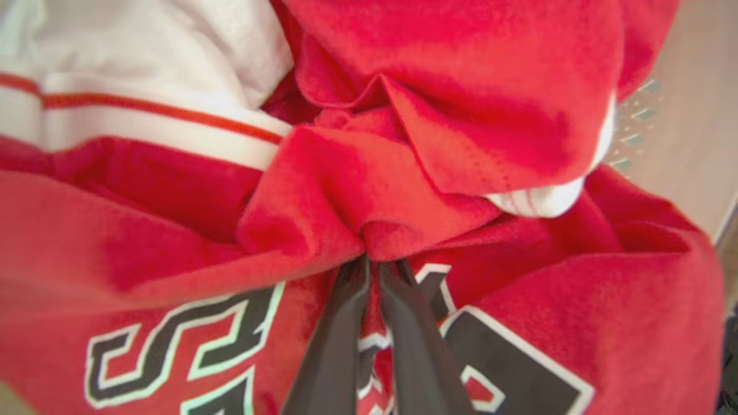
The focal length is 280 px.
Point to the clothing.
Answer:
[357,202]

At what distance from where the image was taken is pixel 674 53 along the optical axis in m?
0.11

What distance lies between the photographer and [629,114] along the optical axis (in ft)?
0.41
